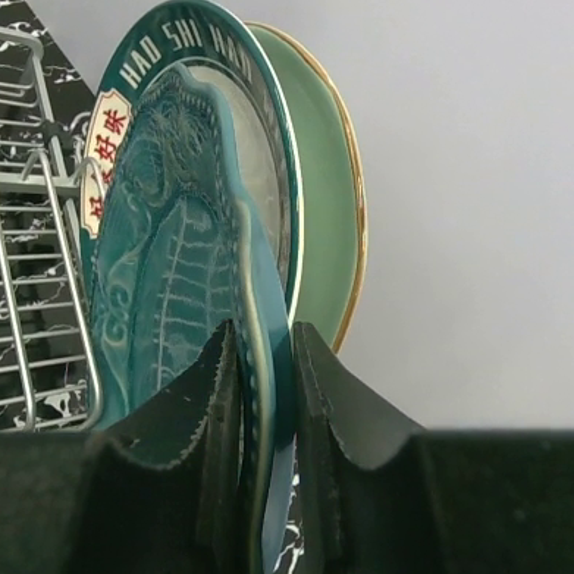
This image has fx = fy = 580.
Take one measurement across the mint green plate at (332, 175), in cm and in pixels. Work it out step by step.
Real size ≈ 12.5 cm
Edge pixels: (294, 40), (343, 337)
Size in the image = √((343 - 294)² + (337 - 40)²) = 301 px
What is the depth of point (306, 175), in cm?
21.1
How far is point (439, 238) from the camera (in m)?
0.488
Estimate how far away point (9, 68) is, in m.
0.618
